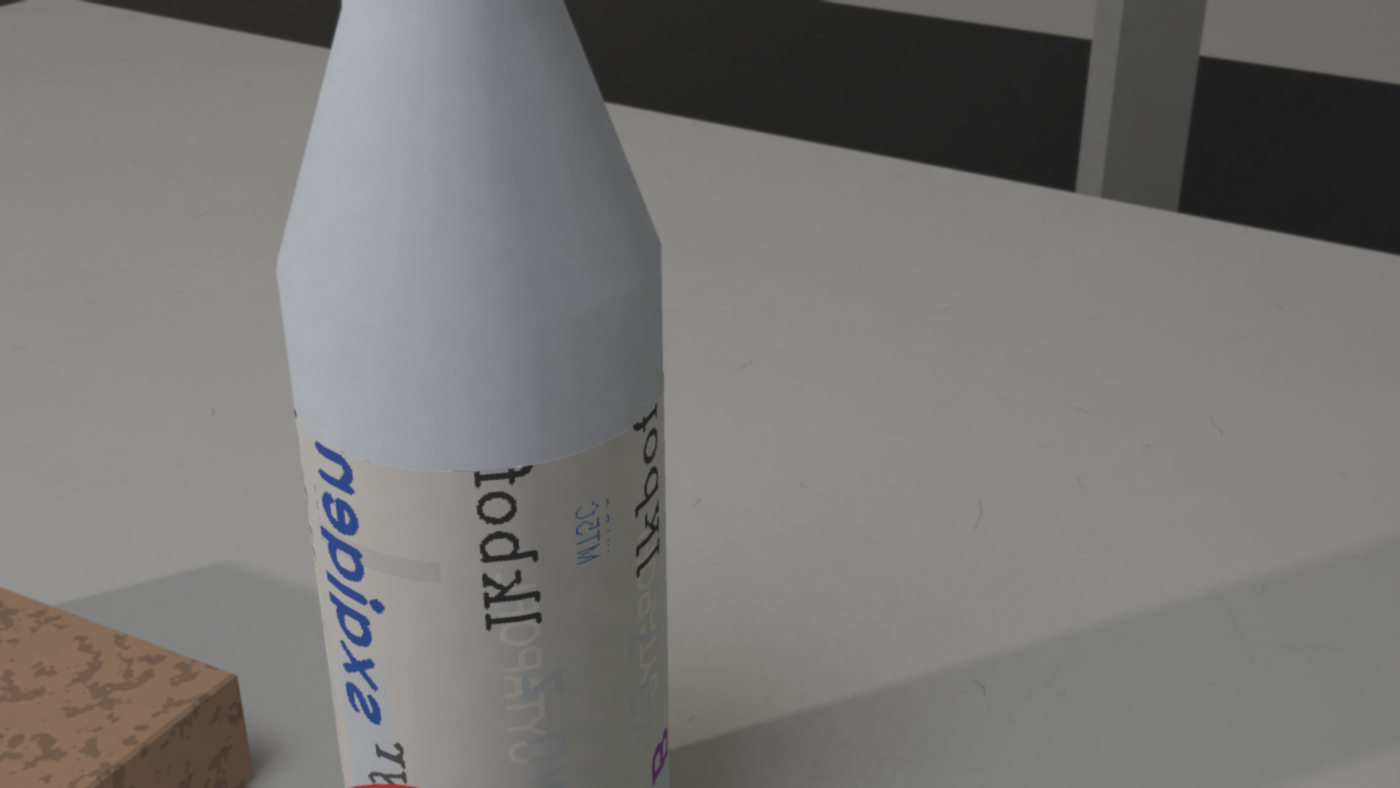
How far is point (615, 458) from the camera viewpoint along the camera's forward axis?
24.9cm

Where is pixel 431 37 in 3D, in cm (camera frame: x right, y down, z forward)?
(-3.7, -4.9, 22.2)

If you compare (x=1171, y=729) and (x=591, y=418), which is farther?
(x=1171, y=729)

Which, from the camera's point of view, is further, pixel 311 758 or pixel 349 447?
pixel 311 758

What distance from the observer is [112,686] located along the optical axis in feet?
1.087

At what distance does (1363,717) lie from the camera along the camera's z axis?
36.7cm

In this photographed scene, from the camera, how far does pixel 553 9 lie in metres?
0.231

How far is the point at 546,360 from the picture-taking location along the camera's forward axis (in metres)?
0.233

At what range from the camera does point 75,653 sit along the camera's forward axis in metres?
0.341

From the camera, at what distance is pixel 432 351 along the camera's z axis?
0.229 m

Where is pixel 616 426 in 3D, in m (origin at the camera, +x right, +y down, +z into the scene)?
(-0.013, 0.005, 0.247)

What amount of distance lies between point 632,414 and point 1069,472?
0.247 meters

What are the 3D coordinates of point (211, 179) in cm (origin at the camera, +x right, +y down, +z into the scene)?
(-21.0, -9.2, 69.2)

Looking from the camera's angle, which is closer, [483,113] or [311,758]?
[483,113]

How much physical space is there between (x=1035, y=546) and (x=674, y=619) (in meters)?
0.102

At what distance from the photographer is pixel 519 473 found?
0.239 metres

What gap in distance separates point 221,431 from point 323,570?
0.243 metres

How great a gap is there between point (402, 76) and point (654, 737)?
125 mm

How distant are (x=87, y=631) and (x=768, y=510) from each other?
182 millimetres

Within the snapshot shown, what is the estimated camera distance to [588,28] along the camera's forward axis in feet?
14.475

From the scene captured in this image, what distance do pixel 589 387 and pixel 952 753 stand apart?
15.9 centimetres
